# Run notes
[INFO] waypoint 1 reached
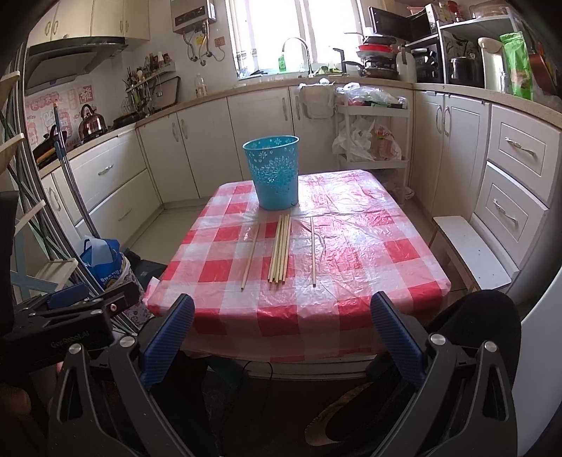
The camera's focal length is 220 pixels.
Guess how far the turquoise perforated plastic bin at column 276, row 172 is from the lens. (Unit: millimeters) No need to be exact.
462 mm

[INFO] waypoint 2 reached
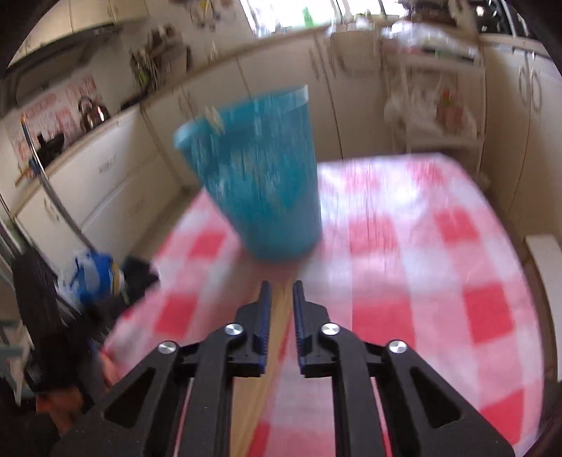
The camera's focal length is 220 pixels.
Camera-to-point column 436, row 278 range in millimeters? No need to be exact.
164 mm

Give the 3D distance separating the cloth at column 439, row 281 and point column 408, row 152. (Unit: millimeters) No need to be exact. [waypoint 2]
645 mm

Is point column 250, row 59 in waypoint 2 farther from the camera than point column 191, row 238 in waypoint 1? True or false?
True

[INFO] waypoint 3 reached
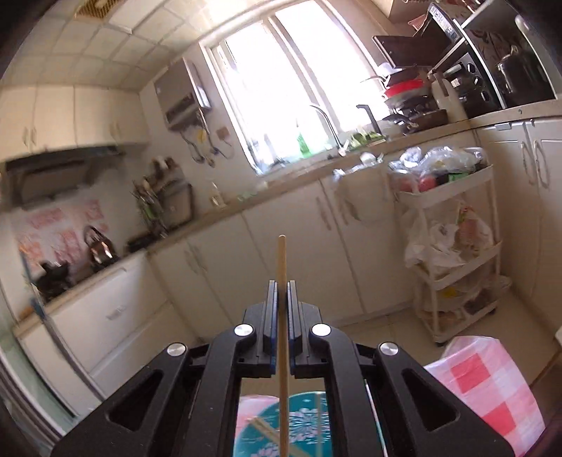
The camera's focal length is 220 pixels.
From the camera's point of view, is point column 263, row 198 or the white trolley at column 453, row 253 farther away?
Point column 263, row 198

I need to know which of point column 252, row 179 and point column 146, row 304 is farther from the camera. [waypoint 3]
Point column 252, row 179

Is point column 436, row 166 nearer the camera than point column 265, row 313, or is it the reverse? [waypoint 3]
Point column 265, row 313

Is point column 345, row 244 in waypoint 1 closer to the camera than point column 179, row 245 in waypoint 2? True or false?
False

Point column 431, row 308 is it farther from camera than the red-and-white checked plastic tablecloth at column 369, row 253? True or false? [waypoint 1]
False

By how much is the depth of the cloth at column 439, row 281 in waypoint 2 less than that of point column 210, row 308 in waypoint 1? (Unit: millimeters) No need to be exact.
144 mm

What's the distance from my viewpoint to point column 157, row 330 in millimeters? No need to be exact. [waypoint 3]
1063 mm

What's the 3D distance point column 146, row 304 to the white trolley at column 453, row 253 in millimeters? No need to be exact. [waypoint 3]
1526 mm

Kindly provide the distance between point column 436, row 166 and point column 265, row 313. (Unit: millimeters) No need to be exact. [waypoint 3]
643 mm

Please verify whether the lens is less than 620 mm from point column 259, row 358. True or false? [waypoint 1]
True

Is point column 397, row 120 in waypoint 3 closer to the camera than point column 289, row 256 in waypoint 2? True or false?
False

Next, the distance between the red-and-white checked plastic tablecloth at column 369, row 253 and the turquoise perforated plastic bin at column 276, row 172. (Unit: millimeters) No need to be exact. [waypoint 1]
259 mm

